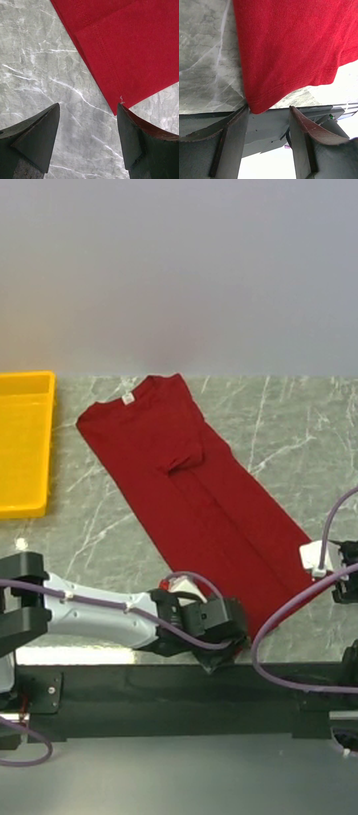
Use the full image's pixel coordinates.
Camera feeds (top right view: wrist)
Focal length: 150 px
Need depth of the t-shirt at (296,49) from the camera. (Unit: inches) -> Somewhere near 4.7 inches.
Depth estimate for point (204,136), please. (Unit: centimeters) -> The depth is 7.1 centimeters.
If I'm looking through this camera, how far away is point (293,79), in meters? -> Its depth is about 0.143 meters.
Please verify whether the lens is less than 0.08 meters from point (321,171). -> Yes.
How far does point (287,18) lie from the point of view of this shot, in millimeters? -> Close to 94 millimeters.
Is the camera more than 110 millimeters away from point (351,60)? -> Yes.
